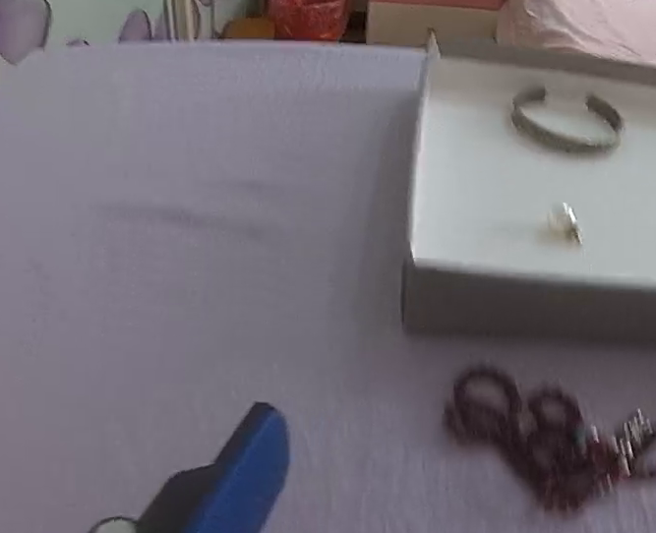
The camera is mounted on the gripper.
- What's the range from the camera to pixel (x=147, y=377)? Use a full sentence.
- The depth of pixel (x=147, y=377) is 8 inches.
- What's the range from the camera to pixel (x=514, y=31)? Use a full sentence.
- The depth of pixel (x=514, y=31) is 61 inches.
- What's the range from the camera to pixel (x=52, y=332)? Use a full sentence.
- The depth of pixel (x=52, y=332) is 9 inches.
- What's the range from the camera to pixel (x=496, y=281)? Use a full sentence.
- The depth of pixel (x=496, y=281) is 8 inches.
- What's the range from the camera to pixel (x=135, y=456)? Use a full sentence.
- The depth of pixel (x=135, y=456) is 7 inches.
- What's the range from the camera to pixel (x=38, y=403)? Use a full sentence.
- The depth of pixel (x=38, y=403) is 8 inches.
